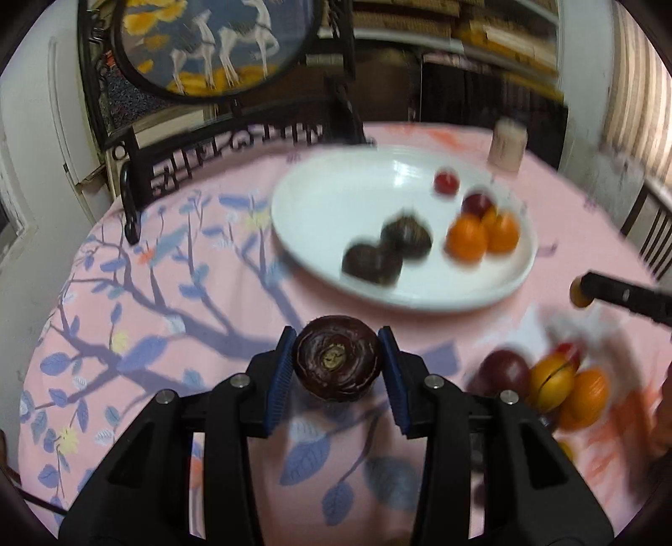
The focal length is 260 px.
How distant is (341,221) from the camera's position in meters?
0.247

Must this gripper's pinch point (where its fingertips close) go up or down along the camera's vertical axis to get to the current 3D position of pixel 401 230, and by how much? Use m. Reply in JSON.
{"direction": "up", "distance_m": 0.062}

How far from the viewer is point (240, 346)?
16.0cm

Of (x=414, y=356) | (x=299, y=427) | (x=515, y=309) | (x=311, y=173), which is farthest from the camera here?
(x=311, y=173)

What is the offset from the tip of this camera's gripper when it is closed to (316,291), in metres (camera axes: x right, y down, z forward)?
(-0.015, -0.016, 0.061)

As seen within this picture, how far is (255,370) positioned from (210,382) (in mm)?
84

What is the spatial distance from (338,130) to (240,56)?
211 millimetres

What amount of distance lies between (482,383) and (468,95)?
8.162 feet

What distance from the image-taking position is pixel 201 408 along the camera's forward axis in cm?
6.7

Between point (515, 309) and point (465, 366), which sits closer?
point (465, 366)

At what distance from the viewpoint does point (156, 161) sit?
27.3cm

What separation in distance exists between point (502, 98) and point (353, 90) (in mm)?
1429

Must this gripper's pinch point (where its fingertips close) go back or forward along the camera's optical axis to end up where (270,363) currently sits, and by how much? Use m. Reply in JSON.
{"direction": "back", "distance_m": 0.041}

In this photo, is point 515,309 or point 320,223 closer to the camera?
point 515,309

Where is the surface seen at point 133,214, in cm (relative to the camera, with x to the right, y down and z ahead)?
(-26.1, -6.7, 25.3)

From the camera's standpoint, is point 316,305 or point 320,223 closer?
point 316,305

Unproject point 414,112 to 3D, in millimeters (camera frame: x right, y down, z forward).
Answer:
(349, -682, 960)

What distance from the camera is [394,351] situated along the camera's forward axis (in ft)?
0.335

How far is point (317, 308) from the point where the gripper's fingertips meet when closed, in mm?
52

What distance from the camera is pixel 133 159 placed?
245mm

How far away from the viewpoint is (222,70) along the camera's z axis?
0.804 ft

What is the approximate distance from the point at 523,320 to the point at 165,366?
0.910 ft

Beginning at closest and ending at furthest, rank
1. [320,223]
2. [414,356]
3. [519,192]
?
[414,356] → [320,223] → [519,192]

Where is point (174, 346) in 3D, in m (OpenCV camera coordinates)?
(-0.120, 0.060, 0.158)

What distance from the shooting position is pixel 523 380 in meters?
0.105

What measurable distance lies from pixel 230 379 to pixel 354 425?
8.5cm

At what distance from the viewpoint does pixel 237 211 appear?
0.888ft
